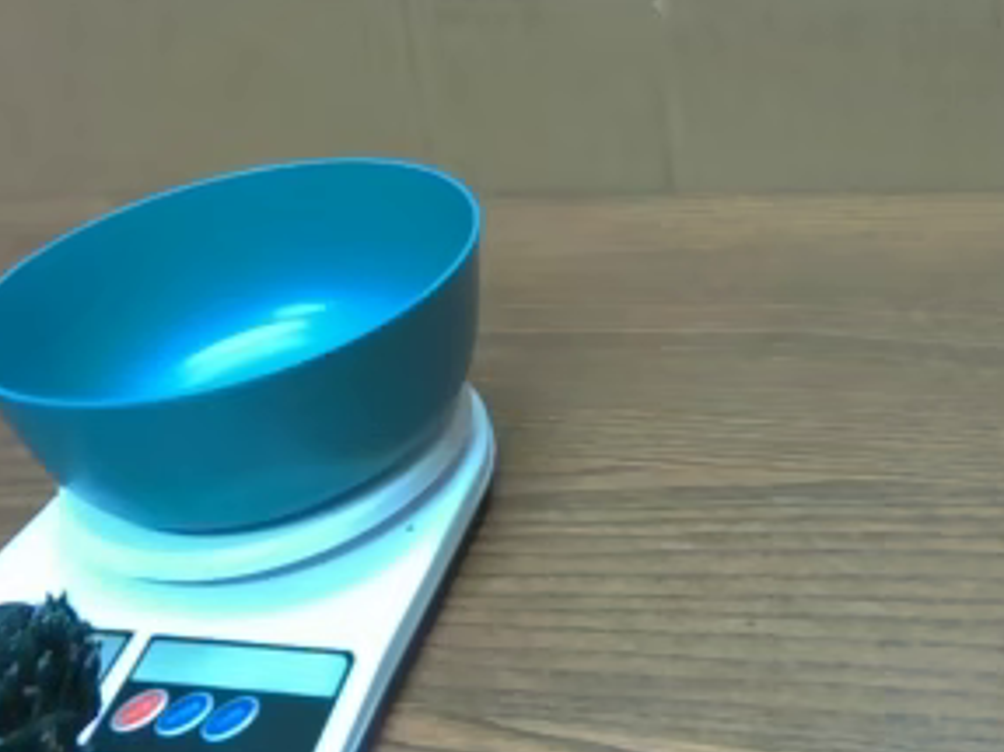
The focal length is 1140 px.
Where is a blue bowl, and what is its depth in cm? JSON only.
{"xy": [222, 348], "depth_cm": 43.9}
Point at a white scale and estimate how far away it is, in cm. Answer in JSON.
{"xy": [253, 620], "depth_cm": 33.7}
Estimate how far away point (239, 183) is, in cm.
43.9
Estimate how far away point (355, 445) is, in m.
0.34
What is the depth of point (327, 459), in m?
0.33
